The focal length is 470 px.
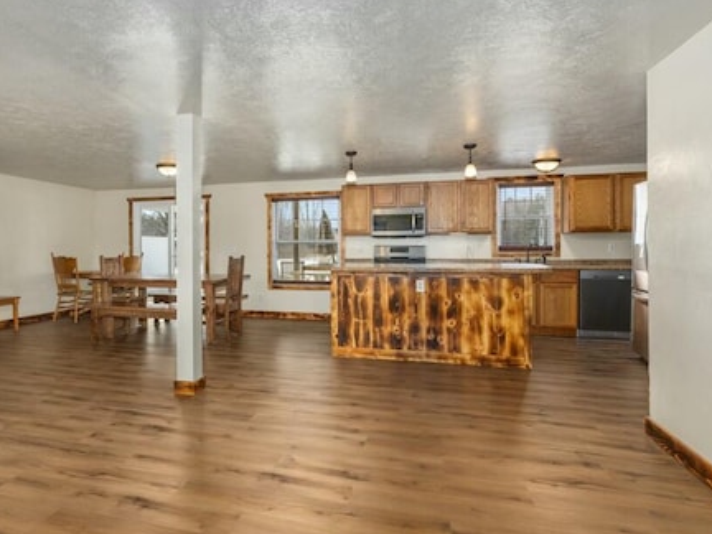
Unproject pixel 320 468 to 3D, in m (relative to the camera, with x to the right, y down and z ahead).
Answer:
(-0.20, 1.05, 2.46)

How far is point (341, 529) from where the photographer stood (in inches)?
76.3

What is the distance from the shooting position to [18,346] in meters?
5.02

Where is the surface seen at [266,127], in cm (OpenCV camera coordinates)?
(-85, -130, 422)

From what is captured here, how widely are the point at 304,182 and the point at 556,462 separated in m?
5.79

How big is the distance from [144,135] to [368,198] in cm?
355

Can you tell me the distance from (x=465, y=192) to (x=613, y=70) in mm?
3751

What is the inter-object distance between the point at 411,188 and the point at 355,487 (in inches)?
205

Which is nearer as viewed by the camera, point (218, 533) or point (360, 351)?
point (218, 533)

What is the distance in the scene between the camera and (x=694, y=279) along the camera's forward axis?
271cm

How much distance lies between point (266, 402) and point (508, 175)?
196 inches

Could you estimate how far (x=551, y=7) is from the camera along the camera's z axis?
88.1 inches

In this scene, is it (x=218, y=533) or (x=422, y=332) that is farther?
(x=422, y=332)

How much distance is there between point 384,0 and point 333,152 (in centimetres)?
335

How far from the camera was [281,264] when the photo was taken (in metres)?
7.80

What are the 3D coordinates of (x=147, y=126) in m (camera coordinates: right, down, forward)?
(-1.90, -1.28, 4.00)

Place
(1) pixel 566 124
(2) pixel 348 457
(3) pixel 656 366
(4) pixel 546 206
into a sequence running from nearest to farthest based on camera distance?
(2) pixel 348 457, (3) pixel 656 366, (1) pixel 566 124, (4) pixel 546 206

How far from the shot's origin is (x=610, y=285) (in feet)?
20.4

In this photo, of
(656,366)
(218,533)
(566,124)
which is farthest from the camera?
(566,124)

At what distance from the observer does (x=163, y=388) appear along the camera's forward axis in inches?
147

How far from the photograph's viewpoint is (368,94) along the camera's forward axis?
134 inches

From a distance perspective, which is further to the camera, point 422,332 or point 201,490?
point 422,332

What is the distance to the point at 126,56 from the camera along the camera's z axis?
2500mm
